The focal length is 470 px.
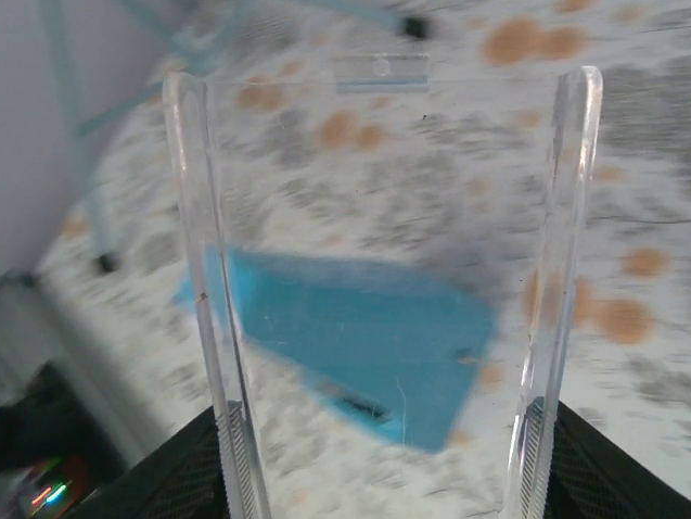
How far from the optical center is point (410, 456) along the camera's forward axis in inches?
12.43

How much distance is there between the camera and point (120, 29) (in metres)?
0.65

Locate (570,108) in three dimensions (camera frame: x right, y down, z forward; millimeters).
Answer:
(166, -112, 331)

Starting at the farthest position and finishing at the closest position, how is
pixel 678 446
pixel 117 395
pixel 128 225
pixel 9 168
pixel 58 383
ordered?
pixel 9 168
pixel 128 225
pixel 58 383
pixel 117 395
pixel 678 446

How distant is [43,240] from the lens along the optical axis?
2.258 ft

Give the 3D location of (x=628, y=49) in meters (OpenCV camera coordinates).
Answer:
(0.205, -0.152, 0.320)

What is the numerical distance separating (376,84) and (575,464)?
422 millimetres

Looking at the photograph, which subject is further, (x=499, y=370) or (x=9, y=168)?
(x=9, y=168)

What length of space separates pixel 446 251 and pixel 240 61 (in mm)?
372

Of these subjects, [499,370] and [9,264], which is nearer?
[499,370]

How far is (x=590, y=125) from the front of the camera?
318 mm

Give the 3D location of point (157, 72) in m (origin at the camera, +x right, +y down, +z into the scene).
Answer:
(-0.253, -0.254, 0.653)

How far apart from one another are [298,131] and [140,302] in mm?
251

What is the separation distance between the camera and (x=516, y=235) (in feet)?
1.06

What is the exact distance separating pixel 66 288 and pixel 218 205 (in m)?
0.26

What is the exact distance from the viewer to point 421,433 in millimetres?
303

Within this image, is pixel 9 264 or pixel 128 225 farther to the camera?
pixel 9 264

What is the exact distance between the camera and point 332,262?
40.1 centimetres

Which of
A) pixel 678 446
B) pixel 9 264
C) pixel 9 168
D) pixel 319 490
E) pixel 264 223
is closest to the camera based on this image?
pixel 678 446

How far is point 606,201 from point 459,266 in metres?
0.11

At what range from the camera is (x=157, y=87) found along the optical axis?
64.1 cm

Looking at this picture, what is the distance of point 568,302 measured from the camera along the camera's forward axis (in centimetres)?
29.2

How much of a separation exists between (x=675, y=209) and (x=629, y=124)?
69mm
